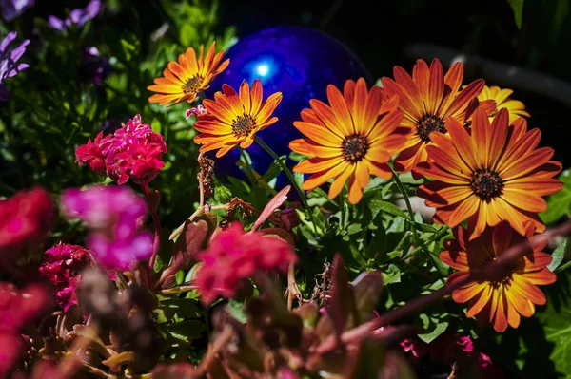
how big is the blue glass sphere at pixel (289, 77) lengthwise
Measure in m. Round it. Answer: 0.11
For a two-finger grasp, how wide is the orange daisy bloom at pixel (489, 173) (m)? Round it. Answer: 0.06
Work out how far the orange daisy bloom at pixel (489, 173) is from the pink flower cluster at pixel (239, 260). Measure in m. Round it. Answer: 0.13
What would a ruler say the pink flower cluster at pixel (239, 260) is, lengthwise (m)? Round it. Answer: 0.04
